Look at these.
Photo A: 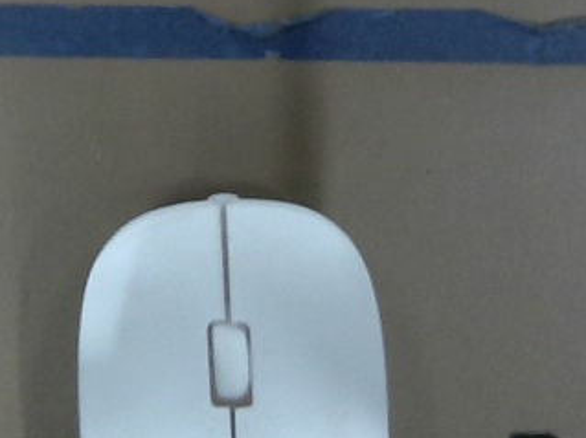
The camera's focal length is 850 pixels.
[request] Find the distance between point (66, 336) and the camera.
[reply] From the lens, point (66, 336) is about 176 millimeters away.
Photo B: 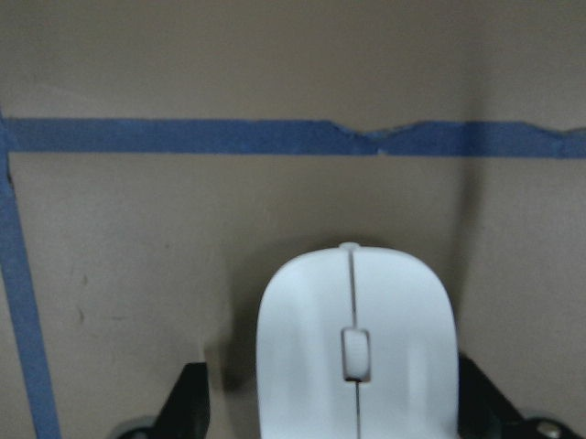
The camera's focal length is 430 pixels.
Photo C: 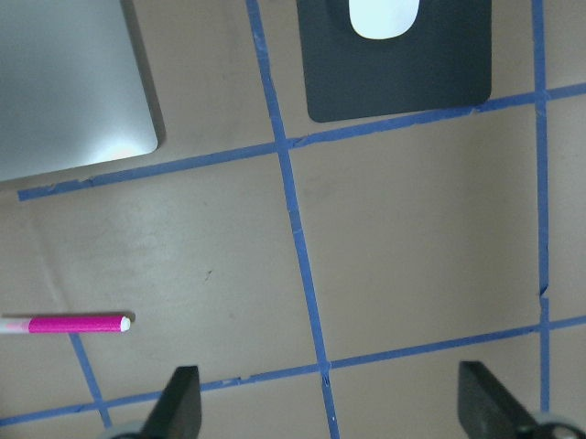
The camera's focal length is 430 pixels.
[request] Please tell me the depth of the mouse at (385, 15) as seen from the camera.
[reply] The distance from the camera to the mouse at (385, 15) is 349 millimeters.
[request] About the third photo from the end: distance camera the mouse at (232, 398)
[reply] The distance between the camera and the mouse at (232, 398) comes out to 159 millimeters.
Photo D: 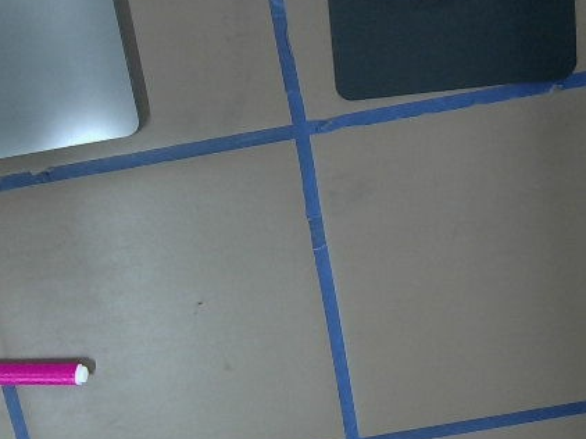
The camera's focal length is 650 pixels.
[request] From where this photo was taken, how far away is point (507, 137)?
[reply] The camera sees point (507, 137) at a depth of 446 millimeters.
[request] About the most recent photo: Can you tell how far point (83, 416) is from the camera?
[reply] Point (83, 416) appears at a camera distance of 488 millimeters.
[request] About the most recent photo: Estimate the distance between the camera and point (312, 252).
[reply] Judging by eye, point (312, 252) is 463 millimeters from the camera.
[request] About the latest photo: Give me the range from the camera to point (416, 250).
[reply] Point (416, 250) has a depth from the camera of 461 millimeters.
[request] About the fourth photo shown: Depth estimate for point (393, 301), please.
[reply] The depth at point (393, 301) is 468 millimeters.
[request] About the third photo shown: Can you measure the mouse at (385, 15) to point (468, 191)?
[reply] The distance separating the mouse at (385, 15) and point (468, 191) is roughly 177 millimeters.
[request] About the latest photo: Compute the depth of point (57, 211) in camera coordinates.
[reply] From where the picture was taken, point (57, 211) is about 462 millimeters away.
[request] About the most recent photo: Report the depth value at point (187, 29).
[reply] The camera is separated from point (187, 29) by 439 millimeters.
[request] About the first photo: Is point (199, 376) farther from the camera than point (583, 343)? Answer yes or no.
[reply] no
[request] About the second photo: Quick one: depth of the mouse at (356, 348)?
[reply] The distance between the camera and the mouse at (356, 348) comes out to 118 millimeters.
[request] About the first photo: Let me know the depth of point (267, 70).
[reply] The estimated depth of point (267, 70) from the camera is 162 millimeters.
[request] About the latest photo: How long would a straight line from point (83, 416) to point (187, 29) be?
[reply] Measured point to point, point (83, 416) and point (187, 29) are 293 millimeters apart.
